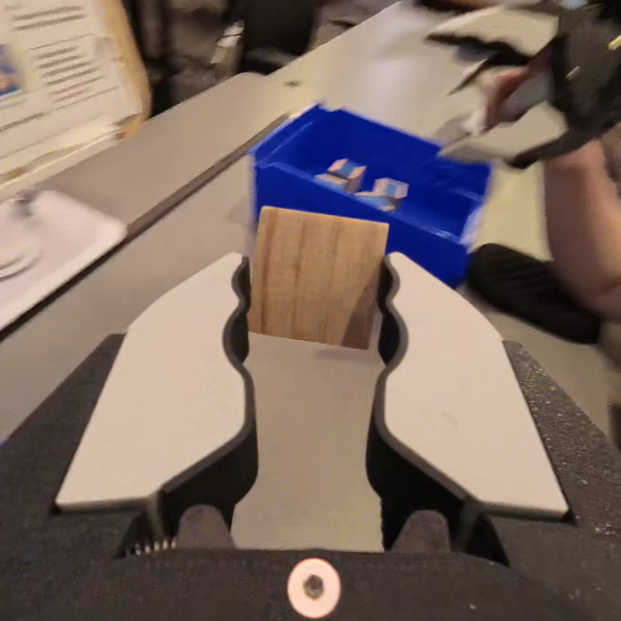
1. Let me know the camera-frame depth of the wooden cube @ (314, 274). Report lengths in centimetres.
12.8cm.
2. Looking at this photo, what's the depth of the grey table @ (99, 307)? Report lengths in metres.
0.450m.
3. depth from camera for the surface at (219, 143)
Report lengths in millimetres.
703mm.
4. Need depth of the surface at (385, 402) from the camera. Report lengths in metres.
0.079m.
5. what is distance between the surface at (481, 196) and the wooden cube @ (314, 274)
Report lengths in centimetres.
57.7cm.
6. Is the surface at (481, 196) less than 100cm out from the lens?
Yep.
